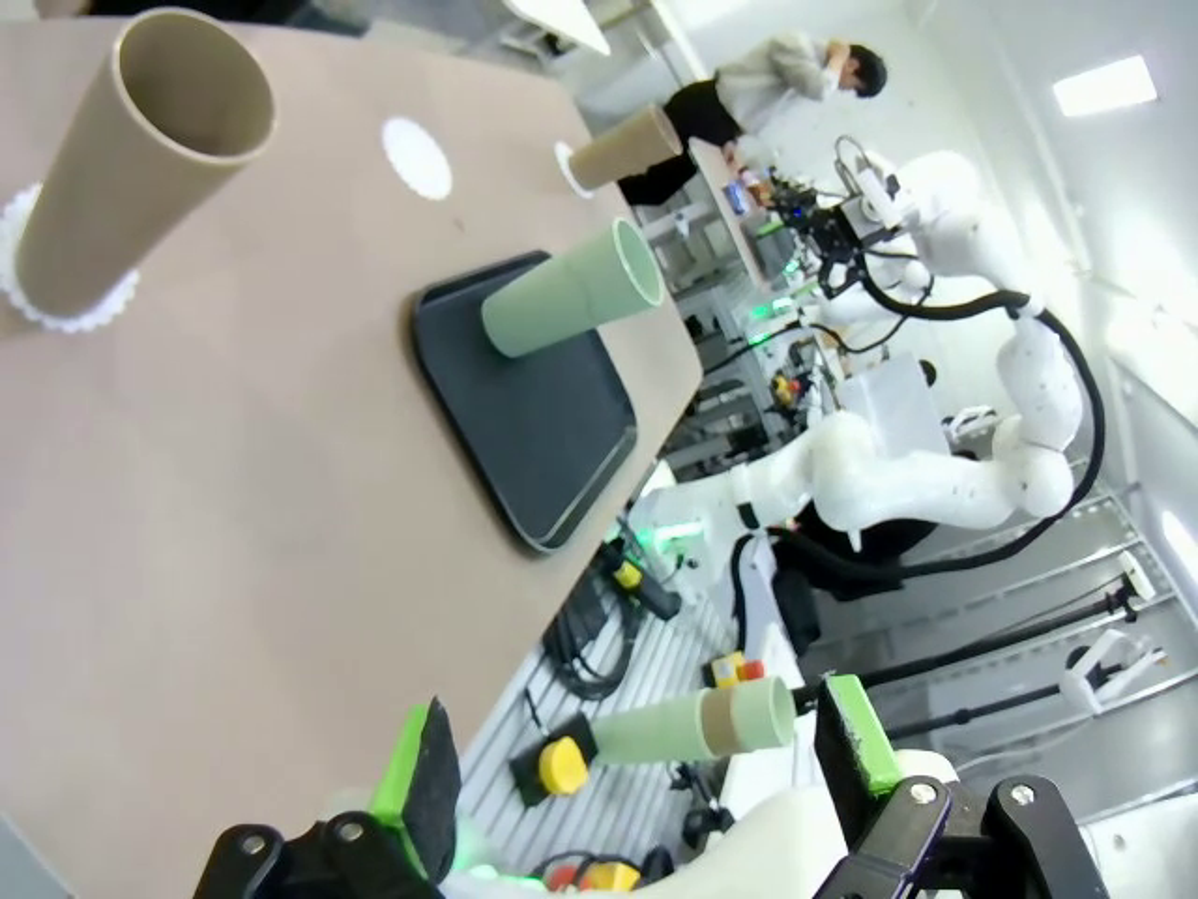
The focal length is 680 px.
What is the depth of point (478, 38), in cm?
268.2
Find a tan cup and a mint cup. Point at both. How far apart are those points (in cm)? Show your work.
Tan cup: pixel (176, 111), depth ~ 25.5 cm
Mint cup: pixel (605, 280), depth ~ 56.8 cm
Difference across the image ~ 21.1 cm
Depth difference = 56.8 - 25.5 = 31.3 cm
Straight-line distance = sqrt(difference across the image**2 + depth difference**2) = sqrt(21.1**2 + 31.3**2) = 37.7 cm
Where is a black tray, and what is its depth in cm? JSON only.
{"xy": [543, 420], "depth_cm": 68.2}
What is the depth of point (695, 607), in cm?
122.9
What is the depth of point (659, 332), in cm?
108.2
